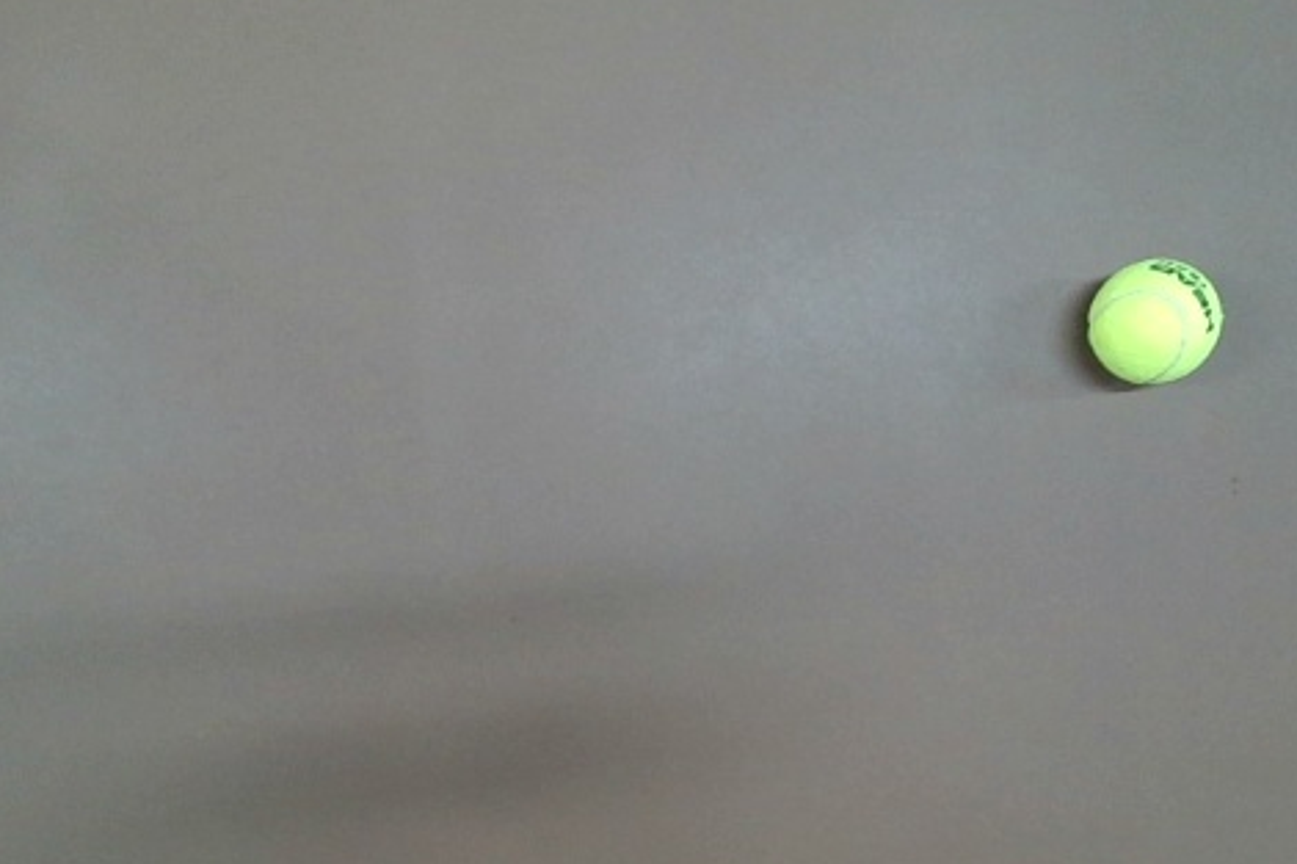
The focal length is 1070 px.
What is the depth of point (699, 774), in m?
0.650
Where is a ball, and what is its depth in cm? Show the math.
Pixel: (1157, 310)
Edge pixels: (1129, 269), (1182, 376)
Apparent span = √((1182 − 1129)² + (376 − 269)²) = 119 px
Real span ≈ 6.3 cm
Depth = focal length × real span ÷ apparent span = 1070 × 6.3 ÷ 119 = 56.6 cm
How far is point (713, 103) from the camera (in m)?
0.598
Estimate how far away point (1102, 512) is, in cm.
62.3
